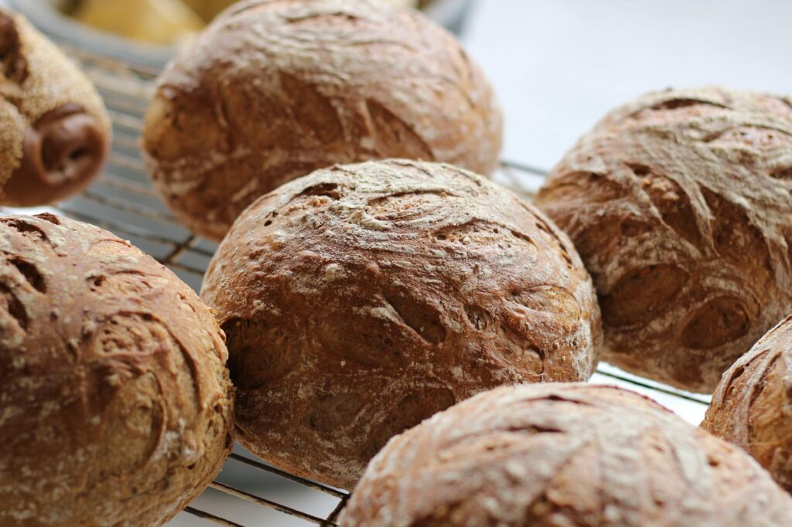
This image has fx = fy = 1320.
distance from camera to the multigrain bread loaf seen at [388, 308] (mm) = 395
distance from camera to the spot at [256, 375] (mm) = 404
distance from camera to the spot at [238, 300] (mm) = 410
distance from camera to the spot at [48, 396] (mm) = 351
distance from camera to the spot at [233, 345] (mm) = 409
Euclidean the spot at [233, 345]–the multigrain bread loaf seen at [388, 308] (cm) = 5
